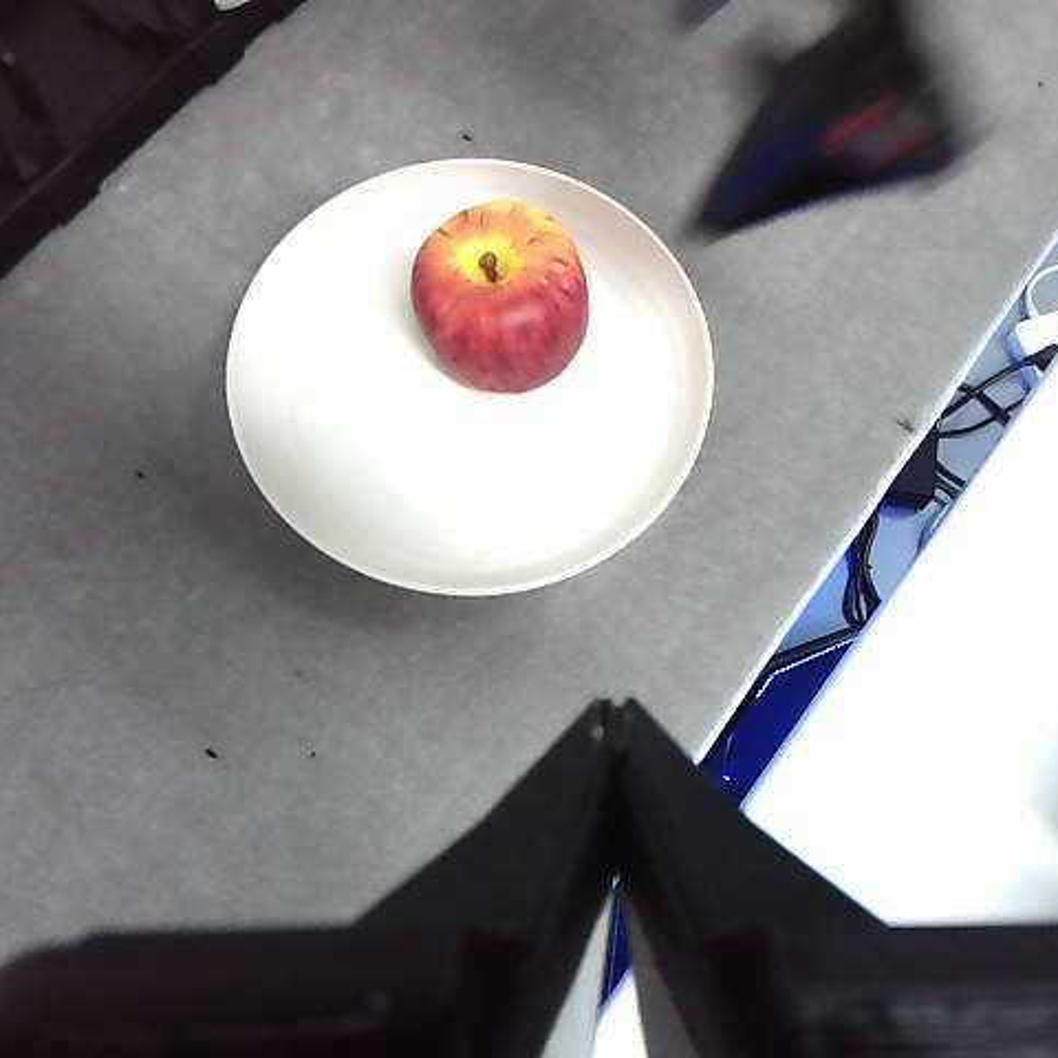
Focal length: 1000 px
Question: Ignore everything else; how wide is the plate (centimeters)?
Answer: Just about 20.1 centimetres.

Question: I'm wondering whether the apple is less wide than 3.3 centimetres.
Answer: No.

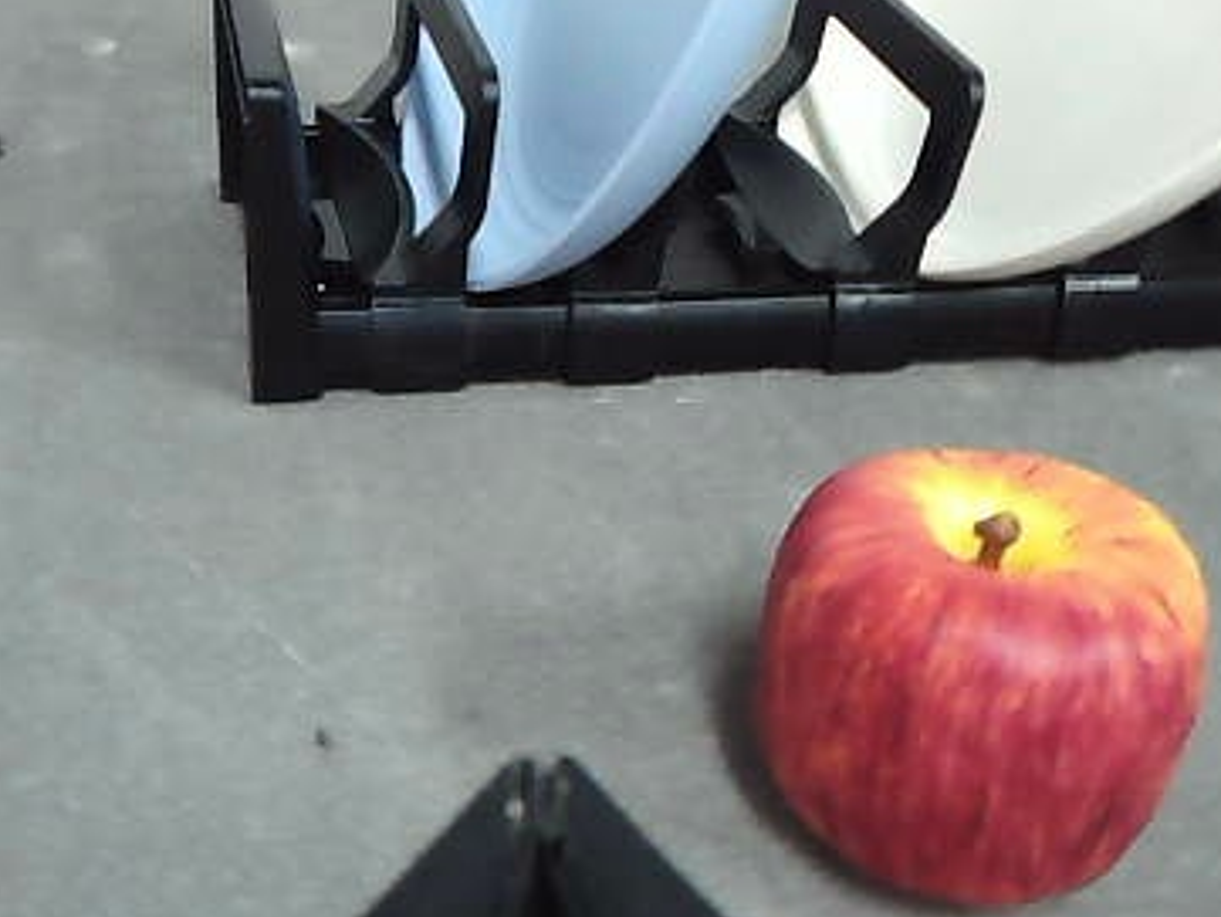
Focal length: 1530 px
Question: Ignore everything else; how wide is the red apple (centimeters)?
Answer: Just about 6.7 centimetres.

